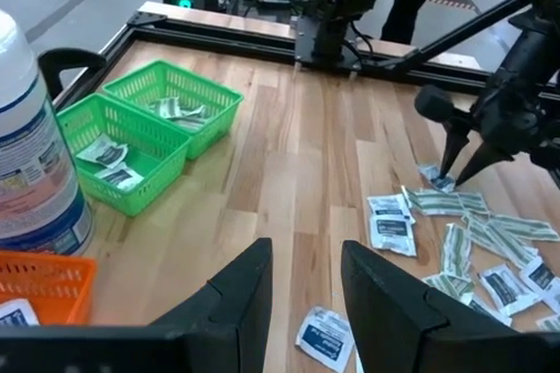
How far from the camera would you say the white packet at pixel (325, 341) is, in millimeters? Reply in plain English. From the lens, the white packet at pixel (325, 341) is about 336 mm away.
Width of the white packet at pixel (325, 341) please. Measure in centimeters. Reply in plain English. In reality, the white packet at pixel (325, 341) is 5.2 cm wide.
